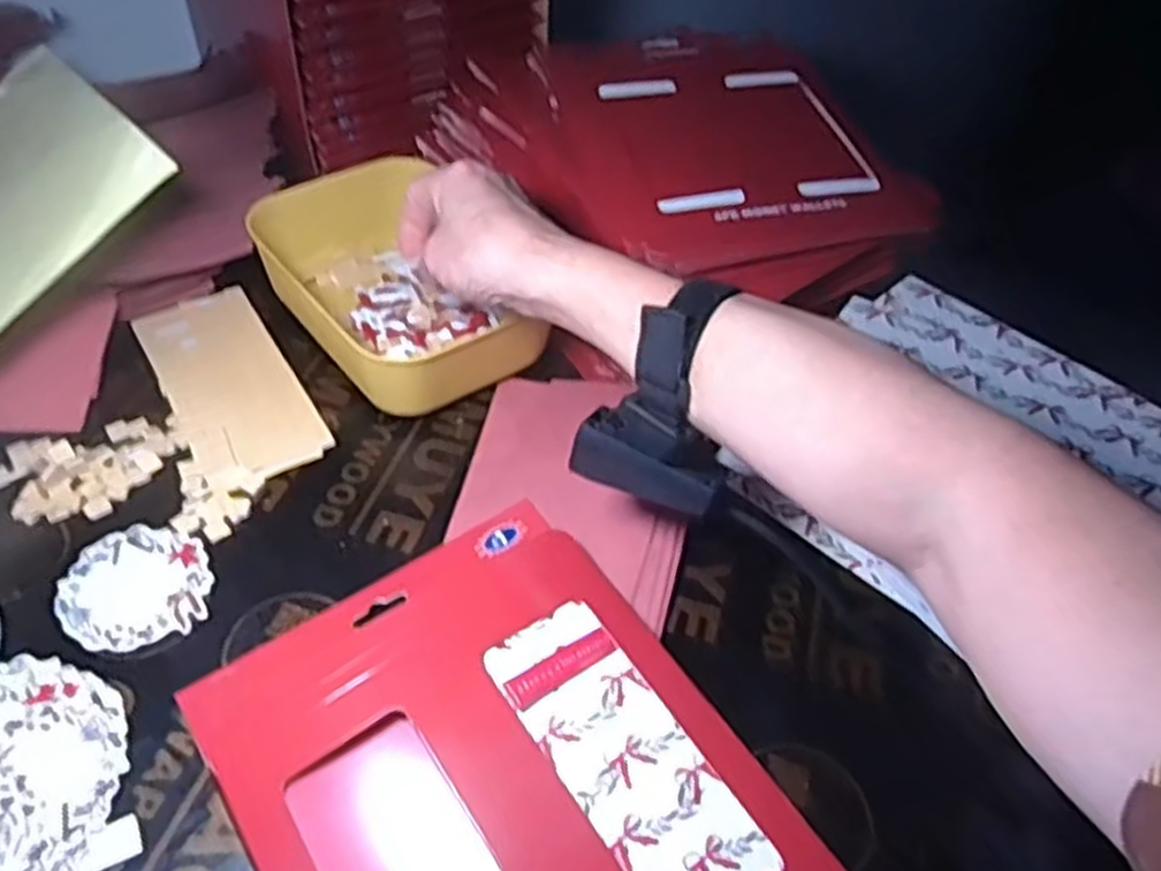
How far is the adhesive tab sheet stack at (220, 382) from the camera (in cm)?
53.8
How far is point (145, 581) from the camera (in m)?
0.443
